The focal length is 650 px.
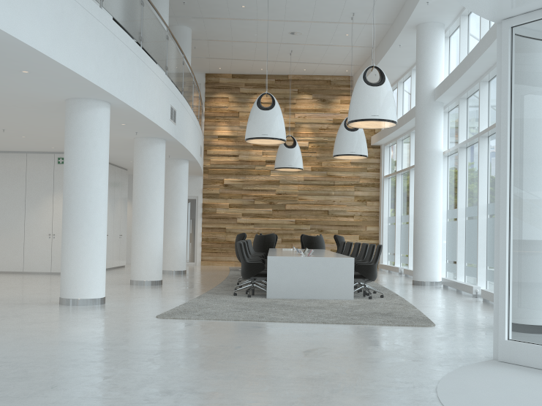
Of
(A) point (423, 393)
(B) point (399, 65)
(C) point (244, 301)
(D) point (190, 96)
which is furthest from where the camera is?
(B) point (399, 65)

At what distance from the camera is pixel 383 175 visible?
22.2m

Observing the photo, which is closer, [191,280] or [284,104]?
[191,280]

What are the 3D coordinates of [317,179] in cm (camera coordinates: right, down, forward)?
(160, -79, 2246)

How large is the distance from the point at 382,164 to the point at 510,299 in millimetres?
16663

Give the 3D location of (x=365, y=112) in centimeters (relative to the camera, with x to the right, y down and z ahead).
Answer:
(161, -155, 1106)

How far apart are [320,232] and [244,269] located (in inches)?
445

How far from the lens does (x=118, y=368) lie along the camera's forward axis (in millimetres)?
5279

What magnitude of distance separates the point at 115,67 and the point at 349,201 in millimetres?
13856

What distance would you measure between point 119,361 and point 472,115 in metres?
10.5

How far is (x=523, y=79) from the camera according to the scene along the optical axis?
575cm

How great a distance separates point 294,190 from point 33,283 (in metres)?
10.8

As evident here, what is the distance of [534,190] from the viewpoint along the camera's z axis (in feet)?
18.4

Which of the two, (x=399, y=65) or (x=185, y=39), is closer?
(x=185, y=39)

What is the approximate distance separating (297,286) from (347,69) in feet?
40.4

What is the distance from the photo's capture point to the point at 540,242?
5536 mm

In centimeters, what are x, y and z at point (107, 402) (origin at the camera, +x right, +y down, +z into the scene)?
(-106, 130, 421)

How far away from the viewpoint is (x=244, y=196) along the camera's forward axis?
73.9 feet

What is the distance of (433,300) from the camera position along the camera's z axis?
11389mm

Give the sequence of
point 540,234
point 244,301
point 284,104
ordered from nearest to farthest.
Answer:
point 540,234, point 244,301, point 284,104

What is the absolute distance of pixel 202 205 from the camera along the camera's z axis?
22.6 m

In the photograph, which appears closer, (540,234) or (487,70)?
(540,234)

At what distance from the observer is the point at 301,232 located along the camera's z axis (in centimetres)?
2243
